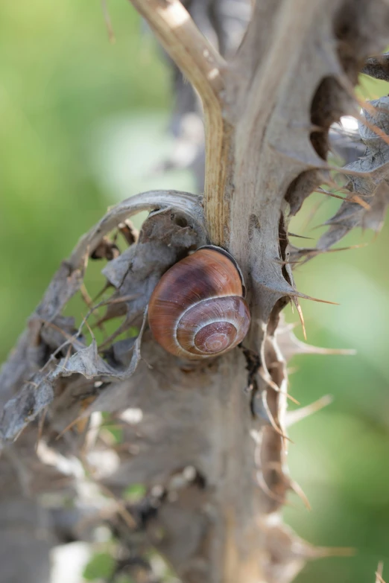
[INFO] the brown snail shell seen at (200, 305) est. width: 19 mm.
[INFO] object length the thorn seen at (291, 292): 15 mm.
